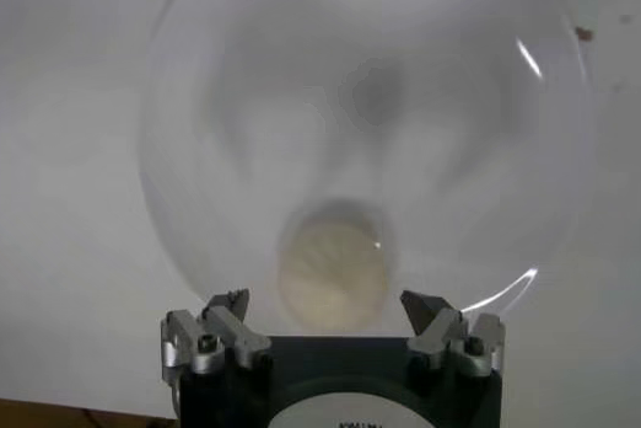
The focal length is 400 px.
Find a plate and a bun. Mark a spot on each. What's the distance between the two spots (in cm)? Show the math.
Plate: pixel (426, 135), depth ≈ 29.8 cm
Bun: pixel (335, 274), depth ≈ 30.9 cm
Offset across the image ≈ 12.4 cm
Depth offset = 30.9 - 29.8 = 1.1 cm
Total distance = sqrt(offset across the image^2 + depth offset^2) = sqrt(12.4^2 + 1.1^2) = 12.4 cm
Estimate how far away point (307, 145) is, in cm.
29.8
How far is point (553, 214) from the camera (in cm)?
30.8
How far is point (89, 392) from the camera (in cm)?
32.7
